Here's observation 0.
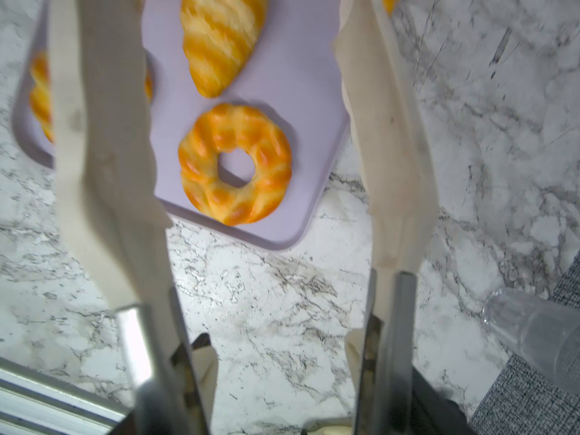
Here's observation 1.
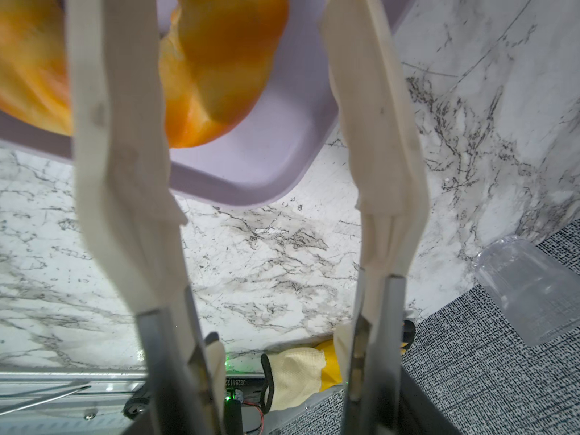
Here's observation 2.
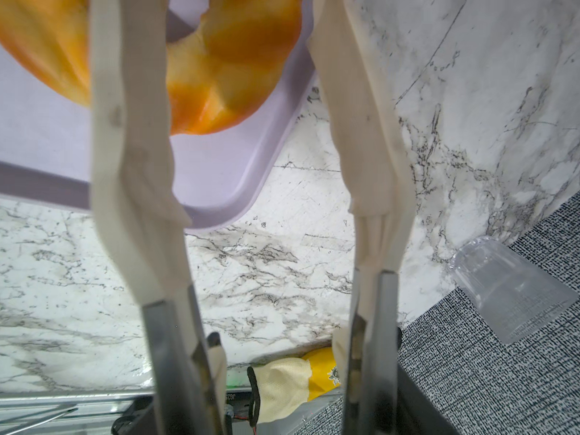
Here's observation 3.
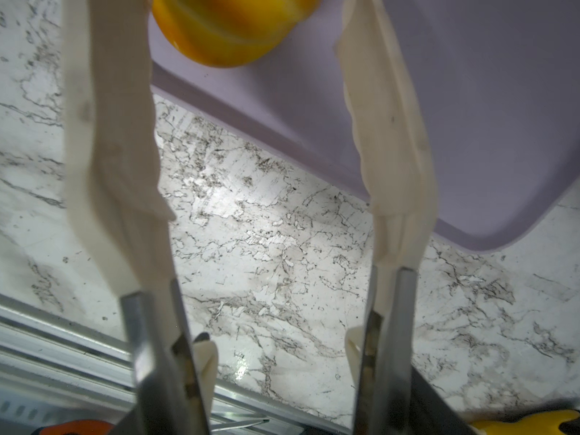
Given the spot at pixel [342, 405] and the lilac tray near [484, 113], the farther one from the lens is the spot at pixel [342, 405].
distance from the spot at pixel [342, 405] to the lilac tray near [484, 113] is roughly 11 inches
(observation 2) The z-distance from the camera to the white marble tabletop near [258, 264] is 8 inches.
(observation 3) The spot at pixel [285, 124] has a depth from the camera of 5 inches.
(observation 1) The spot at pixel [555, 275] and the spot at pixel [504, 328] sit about 7 inches from each other.
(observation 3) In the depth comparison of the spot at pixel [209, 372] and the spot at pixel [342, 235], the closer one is the spot at pixel [209, 372].
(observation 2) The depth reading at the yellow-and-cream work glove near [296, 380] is 12 inches.
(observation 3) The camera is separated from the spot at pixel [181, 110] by 5 inches.
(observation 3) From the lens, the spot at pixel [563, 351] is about 10 inches away.
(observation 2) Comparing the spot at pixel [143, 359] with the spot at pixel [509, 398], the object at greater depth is the spot at pixel [509, 398].
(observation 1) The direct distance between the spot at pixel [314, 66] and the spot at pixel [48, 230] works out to 6 inches.
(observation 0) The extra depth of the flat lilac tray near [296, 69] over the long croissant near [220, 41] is 2 inches.
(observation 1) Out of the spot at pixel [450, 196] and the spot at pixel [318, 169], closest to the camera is the spot at pixel [318, 169].
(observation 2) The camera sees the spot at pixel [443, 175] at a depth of 8 inches.
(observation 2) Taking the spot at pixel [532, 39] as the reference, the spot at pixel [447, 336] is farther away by 11 inches.
